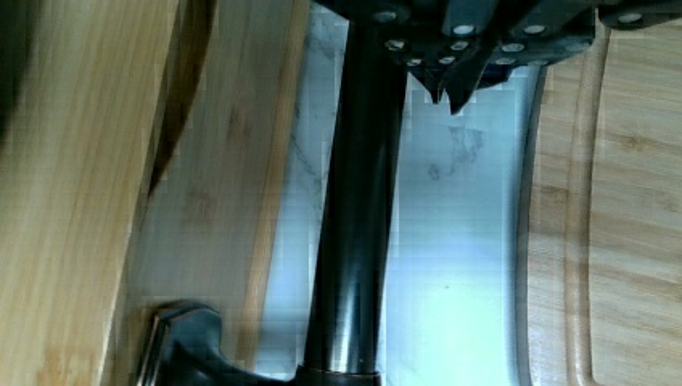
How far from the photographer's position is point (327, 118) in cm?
24.8

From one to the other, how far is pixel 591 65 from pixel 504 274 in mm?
104

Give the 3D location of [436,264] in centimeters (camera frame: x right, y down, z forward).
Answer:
(4.1, 3.5, 22.9)

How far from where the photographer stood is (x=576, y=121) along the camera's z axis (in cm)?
22.7

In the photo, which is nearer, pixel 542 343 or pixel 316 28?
pixel 542 343

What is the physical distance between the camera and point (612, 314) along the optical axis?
0.688ft

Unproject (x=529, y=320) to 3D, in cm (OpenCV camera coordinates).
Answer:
(7.9, 5.8, 21.6)

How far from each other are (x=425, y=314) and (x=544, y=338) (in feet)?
0.167

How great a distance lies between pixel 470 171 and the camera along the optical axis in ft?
0.765

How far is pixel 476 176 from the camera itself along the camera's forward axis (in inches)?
9.16

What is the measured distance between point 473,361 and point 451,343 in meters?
0.012

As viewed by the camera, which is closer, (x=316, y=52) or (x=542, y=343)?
(x=542, y=343)

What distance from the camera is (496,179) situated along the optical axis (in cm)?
23.2

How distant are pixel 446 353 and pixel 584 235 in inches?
3.14

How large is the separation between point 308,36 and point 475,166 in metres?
0.108

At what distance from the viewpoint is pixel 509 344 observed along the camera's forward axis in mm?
218

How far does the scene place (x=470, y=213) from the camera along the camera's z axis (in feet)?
0.757

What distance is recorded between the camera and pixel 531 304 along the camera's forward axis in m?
0.217

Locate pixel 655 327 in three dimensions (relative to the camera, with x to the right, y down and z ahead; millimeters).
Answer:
(128, 58, 207)
